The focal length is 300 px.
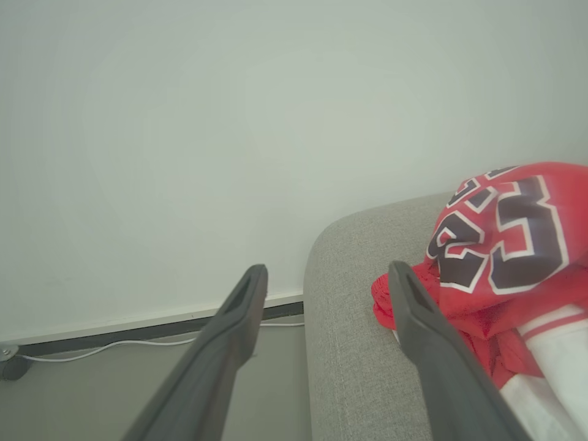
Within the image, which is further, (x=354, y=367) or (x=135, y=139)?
(x=135, y=139)

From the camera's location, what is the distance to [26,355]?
0.790 m

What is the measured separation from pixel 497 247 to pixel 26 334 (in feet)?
3.446

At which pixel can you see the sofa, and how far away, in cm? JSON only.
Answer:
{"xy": [348, 343], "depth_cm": 26.3}

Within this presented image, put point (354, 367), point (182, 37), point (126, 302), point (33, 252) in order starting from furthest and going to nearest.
point (126, 302) → point (33, 252) → point (182, 37) → point (354, 367)

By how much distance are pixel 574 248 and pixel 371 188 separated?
0.486 m

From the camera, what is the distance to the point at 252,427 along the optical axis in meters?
0.544

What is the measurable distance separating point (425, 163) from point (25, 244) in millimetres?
823

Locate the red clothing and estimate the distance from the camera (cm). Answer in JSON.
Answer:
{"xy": [545, 245], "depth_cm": 13.1}

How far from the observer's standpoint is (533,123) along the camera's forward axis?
21.05 inches

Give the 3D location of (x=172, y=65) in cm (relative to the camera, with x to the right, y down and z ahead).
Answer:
(-18.4, -23.4, 49.1)

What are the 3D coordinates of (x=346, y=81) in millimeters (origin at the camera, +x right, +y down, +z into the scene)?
(85, -226, 503)

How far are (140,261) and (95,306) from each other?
19.6 cm

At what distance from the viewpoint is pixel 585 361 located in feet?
0.417

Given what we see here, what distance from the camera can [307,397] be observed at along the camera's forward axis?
0.572 m

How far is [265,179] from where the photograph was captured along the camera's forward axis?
0.590m

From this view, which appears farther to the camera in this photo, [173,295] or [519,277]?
[173,295]

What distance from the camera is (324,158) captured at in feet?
1.868

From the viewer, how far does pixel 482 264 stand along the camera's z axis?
0.159m
